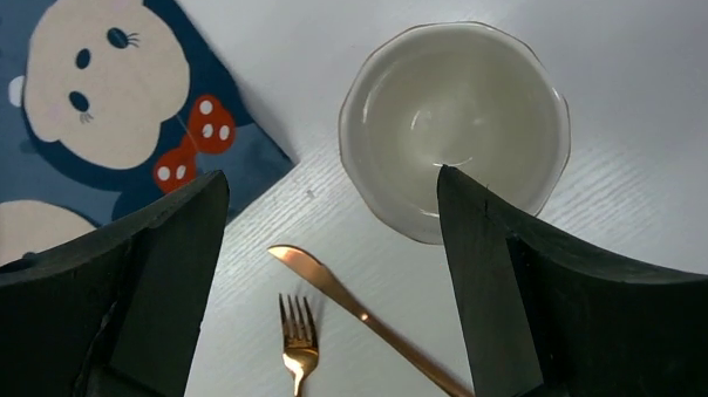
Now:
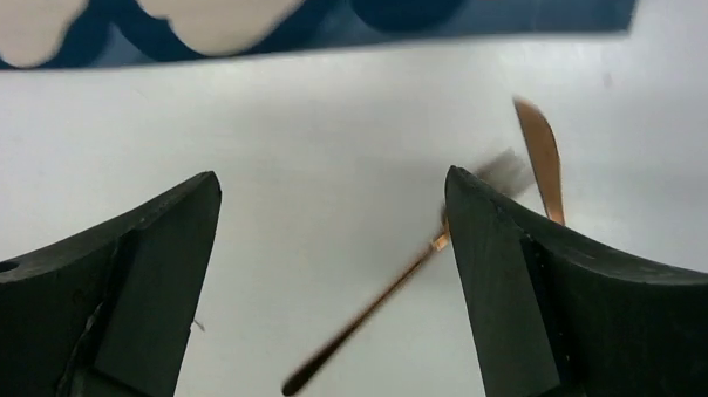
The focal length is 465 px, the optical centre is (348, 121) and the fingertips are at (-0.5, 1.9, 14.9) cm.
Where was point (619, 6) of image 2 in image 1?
[265, 157]
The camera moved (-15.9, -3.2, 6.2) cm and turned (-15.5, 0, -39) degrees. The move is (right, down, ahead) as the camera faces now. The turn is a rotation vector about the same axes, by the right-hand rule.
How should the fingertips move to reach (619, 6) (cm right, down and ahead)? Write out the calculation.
Match in image 1: (265, 157)
Lens distortion: small
With the camera's turn undone = (265, 157) rotated by (15.5, 0, 39) degrees = (300, -23)
Disparity in x = 300 - 619 = -319 px
Pixels from centre = 300 - 348 = -48 px
Depth = (focal length * move right - pixels from centre * move ahead) / disparity = (465 * (-15.9) - (-48) * 6.2) / (-319) = (-7393.5 - (-297.6)) / (-319) = -7095.9 / (-319) = 22.2 cm
Right of the camera ≈ 13.1 cm
Down from the camera ≈ -5.6 cm
From the fingertips = (right, down, depth) - fingertips = (13.1, -5.6, 22.2) - (-0.5, 1.9, 14.9) = (13.6, -7.5, 7.3) cm
Between the fingers? no
